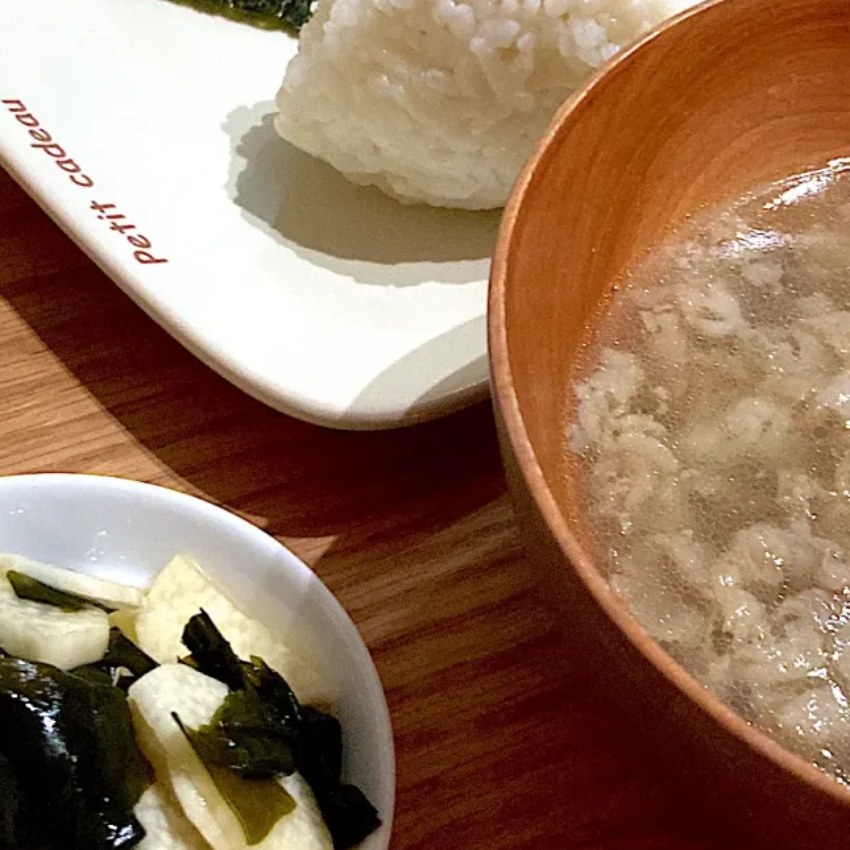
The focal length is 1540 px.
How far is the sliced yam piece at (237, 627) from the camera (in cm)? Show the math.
Edge pixels: (164, 566), (326, 703)
Physical size ~ 2.7 cm
Size in the image = sqrt((326 - 164)**2 + (703 - 566)**2) = 212 px
Depth = focal length * physical size / size in the image = 1540 * 2.7 / 212 = 19.6 cm
